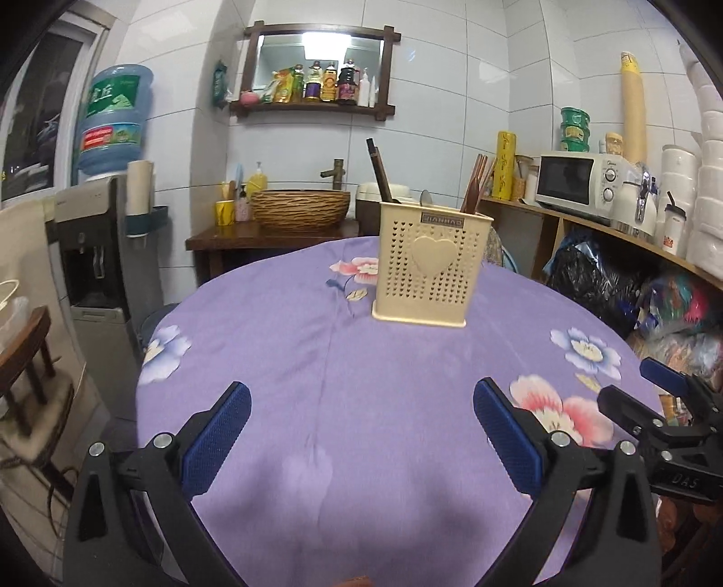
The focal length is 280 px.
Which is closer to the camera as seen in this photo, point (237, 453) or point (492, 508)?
point (492, 508)

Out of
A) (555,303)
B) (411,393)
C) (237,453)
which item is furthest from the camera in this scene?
(555,303)

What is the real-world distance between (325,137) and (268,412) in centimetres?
127.0

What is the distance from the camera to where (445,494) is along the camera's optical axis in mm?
150

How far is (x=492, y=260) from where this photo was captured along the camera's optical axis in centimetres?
99.5

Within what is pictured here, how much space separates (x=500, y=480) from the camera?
0.156 m

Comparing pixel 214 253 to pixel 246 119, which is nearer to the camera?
pixel 214 253

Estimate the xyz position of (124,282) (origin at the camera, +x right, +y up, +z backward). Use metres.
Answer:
(-0.746, 0.066, -0.628)

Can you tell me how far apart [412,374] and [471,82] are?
159.9 cm

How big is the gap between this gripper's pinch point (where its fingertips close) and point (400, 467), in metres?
0.096

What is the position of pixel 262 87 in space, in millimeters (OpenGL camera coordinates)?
(-480, 1038, -965)

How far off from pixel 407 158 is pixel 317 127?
18.26 inches

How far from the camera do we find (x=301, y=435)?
0.625 feet

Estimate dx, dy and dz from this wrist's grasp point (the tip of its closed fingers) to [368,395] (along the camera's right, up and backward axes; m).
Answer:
(0.006, -0.048, -0.110)

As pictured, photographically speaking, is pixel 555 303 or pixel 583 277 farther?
pixel 583 277

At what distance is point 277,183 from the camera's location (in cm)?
118.3

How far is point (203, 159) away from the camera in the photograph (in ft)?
2.726

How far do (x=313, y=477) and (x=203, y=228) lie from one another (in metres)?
1.061

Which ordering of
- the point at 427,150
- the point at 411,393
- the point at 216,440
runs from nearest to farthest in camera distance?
the point at 216,440 < the point at 411,393 < the point at 427,150

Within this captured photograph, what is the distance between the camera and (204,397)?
0.207 m

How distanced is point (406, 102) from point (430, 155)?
12.11 inches

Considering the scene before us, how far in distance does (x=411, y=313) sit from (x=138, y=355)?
2.975 feet

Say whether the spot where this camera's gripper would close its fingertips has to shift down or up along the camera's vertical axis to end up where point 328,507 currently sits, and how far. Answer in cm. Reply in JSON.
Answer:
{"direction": "down", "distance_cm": 9.2}

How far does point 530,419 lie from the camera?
7.4 cm

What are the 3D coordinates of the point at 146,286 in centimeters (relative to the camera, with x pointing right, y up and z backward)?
(-77.5, 6.0, -77.2)

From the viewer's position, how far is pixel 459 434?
20.1 cm

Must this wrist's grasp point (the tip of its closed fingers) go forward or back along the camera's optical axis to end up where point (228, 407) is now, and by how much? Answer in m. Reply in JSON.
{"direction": "back", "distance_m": 0.043}
